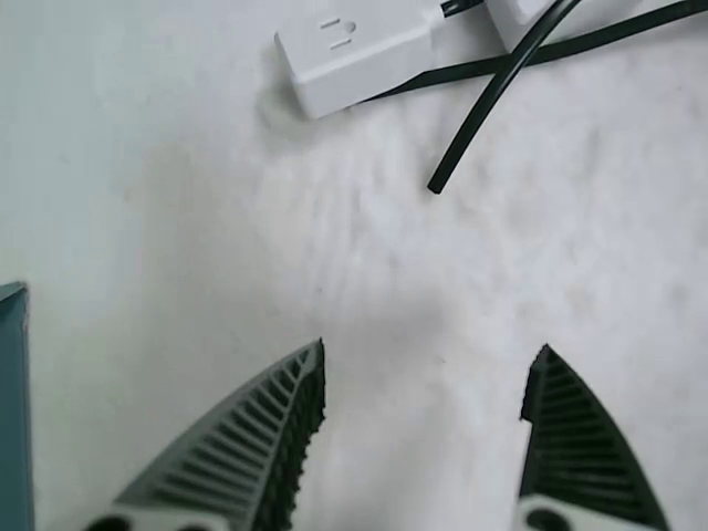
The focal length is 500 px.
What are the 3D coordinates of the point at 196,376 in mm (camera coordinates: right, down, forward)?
(-48, 38, 165)

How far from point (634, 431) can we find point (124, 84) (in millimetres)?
195

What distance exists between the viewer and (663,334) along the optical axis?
0.138 m

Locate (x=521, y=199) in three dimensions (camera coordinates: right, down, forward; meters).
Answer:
(0.052, -0.018, 0.148)

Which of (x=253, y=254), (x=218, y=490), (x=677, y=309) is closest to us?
(x=218, y=490)

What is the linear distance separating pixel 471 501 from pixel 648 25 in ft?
0.475

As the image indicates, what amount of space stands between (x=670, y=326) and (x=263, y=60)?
14.7 centimetres

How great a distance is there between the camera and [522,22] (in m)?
0.151

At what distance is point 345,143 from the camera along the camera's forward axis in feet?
0.526

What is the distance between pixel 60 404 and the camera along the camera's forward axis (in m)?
0.174

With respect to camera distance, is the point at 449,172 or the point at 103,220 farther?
the point at 103,220

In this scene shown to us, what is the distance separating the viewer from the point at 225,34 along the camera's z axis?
17.2 centimetres

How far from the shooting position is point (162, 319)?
0.169m

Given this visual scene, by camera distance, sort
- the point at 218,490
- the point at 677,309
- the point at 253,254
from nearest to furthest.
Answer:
1. the point at 218,490
2. the point at 677,309
3. the point at 253,254

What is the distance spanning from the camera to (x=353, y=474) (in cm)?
15.2

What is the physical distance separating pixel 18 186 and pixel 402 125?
0.141m

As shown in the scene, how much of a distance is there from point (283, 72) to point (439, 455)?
0.129 metres

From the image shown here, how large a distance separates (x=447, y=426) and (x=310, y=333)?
49mm

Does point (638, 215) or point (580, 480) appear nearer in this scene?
point (580, 480)

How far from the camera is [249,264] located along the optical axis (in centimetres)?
16.4

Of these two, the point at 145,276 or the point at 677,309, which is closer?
the point at 677,309

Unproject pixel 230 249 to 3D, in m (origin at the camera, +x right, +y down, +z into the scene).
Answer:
(-0.037, -0.003, 0.166)

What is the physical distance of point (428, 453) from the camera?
0.148 meters
